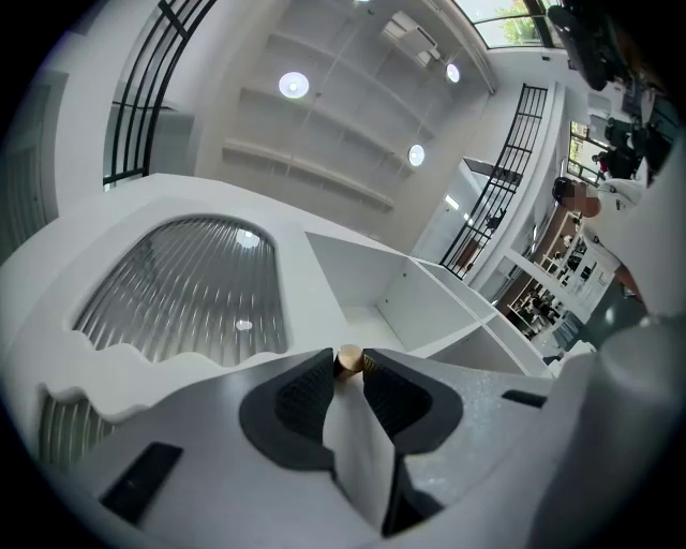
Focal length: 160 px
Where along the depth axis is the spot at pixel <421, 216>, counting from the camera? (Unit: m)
5.225

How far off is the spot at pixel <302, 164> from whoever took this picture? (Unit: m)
3.690

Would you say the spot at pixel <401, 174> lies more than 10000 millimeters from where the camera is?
No.

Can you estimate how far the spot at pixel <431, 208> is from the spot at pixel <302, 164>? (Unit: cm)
430.3

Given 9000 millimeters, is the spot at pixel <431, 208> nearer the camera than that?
Yes.

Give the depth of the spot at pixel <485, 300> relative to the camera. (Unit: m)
0.535

